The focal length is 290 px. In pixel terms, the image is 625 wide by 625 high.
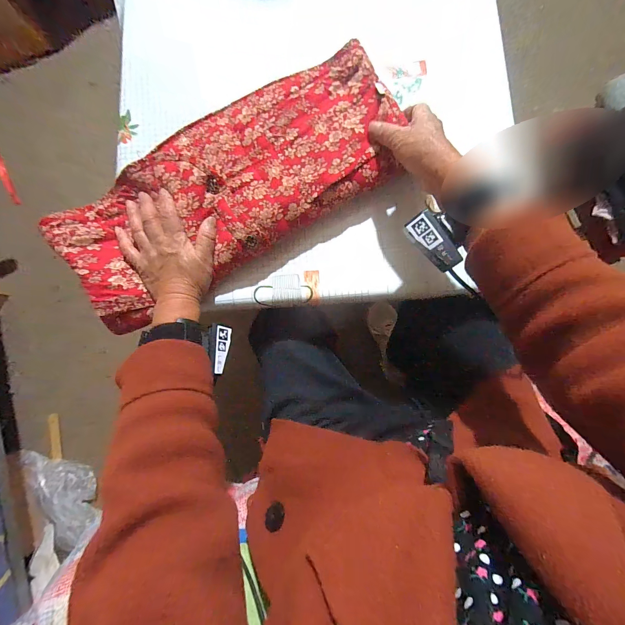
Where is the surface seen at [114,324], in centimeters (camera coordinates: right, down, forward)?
(-25.6, 1.6, 37.6)

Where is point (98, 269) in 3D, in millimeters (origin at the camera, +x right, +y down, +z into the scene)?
(-271, -55, 369)

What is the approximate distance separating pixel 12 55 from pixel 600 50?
2.37 metres

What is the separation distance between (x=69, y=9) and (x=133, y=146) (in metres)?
1.41

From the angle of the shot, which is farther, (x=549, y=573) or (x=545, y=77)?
(x=545, y=77)

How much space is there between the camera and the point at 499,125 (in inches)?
17.00

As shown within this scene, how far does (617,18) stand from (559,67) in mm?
206

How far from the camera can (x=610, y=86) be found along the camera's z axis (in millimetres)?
533

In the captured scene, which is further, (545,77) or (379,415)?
(545,77)

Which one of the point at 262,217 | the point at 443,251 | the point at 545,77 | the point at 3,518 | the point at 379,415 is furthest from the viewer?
the point at 545,77

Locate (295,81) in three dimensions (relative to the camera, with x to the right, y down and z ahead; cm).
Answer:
(-2.2, -30.7, 38.7)

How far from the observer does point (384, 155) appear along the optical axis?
381 mm

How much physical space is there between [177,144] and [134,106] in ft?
0.48

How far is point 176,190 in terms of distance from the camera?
1.261 ft

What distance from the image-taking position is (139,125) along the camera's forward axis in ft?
1.50

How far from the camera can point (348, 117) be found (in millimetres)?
379

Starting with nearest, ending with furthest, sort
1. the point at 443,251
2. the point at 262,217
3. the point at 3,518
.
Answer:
the point at 443,251, the point at 262,217, the point at 3,518

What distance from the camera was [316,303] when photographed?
414 mm

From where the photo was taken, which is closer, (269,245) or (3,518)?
(269,245)

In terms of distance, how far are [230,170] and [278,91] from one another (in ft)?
0.40

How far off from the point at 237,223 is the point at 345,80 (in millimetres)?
236

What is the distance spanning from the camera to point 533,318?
25.2cm

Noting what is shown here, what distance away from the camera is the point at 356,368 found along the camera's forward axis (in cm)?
45.7
